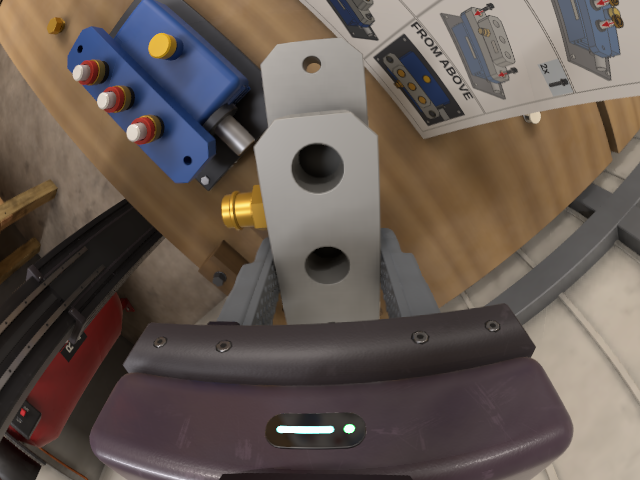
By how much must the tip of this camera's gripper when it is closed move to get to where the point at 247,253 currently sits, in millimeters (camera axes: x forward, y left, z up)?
(213, 100, -13)

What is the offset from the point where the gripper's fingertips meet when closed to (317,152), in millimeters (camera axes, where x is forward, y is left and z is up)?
(-26, 6, 47)

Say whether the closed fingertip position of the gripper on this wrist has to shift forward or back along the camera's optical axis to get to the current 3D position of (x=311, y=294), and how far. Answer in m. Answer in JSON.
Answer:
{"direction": "back", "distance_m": 0.020}

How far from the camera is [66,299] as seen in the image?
16.09 inches

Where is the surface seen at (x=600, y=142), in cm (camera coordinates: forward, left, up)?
(28.2, -42.7, 14.9)

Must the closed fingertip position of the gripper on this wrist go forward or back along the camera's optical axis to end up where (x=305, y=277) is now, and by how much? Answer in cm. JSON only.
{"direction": "back", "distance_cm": 2.4}

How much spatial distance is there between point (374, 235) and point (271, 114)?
84mm

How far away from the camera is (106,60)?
0.194m

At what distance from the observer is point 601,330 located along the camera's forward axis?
27.6cm

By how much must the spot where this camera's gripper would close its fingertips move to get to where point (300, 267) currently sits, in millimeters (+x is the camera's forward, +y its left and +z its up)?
(-27, 14, -8)

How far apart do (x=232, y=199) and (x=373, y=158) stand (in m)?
0.072

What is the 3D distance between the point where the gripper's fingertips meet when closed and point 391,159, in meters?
0.197

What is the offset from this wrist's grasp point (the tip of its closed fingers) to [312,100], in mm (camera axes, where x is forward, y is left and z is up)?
(-22, 9, 78)

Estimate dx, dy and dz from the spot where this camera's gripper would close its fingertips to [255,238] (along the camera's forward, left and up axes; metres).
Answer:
(0.203, 0.087, 0.006)

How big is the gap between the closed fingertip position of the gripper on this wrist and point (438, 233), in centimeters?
24.6

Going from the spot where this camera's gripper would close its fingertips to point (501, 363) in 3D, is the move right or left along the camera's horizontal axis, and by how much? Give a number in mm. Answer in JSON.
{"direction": "right", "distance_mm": 37}

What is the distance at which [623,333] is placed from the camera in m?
0.241

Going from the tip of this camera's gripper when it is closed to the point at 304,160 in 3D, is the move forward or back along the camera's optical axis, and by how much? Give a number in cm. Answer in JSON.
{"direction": "back", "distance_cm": 2.4}

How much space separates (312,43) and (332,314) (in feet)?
0.466

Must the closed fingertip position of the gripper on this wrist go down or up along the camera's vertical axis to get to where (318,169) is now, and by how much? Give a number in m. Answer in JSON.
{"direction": "up", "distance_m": 0.039}
